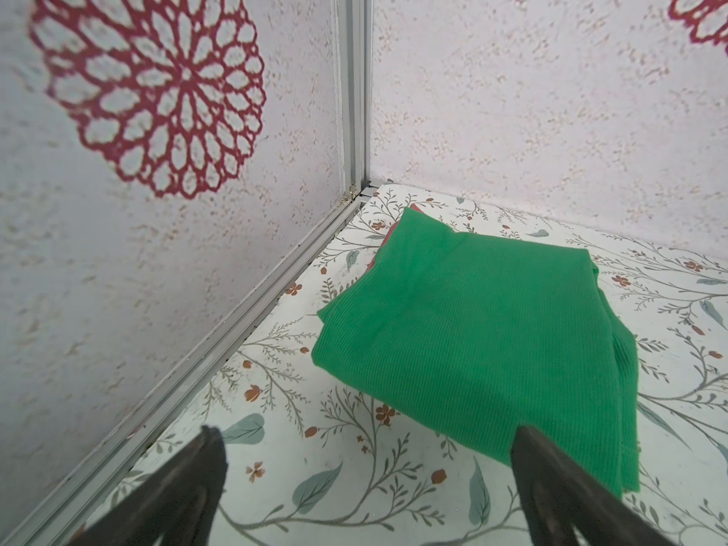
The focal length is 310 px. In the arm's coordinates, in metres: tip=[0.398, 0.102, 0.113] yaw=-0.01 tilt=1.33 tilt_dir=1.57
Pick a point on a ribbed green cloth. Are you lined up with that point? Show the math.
Ribbed green cloth: pixel (479, 332)
Going straight down, the gripper lands at: (373, 535)
Gap right in the picture ~ 0.065 m
Gap up in the picture ~ 0.080 m
Picture right, in the arm's axes = (cos(yaw), sin(yaw)) = (cos(-0.01), sin(-0.01)) = (1.000, -0.010)
Picture up, in the arm's axes = (-sin(yaw), cos(yaw)) = (0.010, 1.000)
Move = gap right * picture right + gap up * picture up = 0.065 * (1.000, -0.010) + 0.080 * (0.010, 1.000) = (0.066, 0.079) m
Target = tip + move = (0.398, 0.102) + (0.066, 0.079) = (0.464, 0.181) m
Length of the move = sqrt(0.066**2 + 0.079**2) = 0.103 m
Lined up (within 0.02 m)? 0.103 >= 0.02, so no
